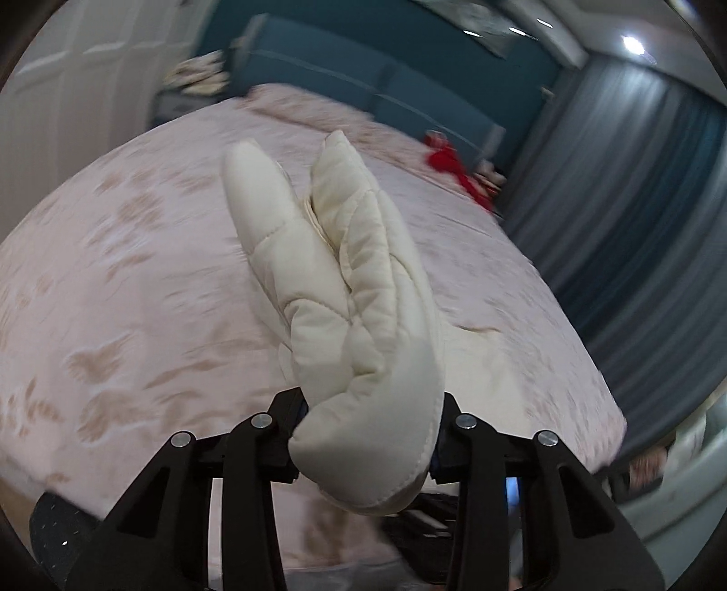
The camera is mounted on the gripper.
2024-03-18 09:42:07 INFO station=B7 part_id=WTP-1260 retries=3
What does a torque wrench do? It tightens a bolt or nut to a chosen torque.
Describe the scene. A black gripper holds a bundle of puffy cream fabric above a large bed with a pale pink, leaf-patterned cover. Behind the bed are a blue headboard and a teal wall, with long curtains to the right and pale panelled doors to the left.
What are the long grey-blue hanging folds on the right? Curtains
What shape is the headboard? It is a wide, flat rectangle.
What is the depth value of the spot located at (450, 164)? 60.4 in.
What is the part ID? The part ID is WTP-1260.
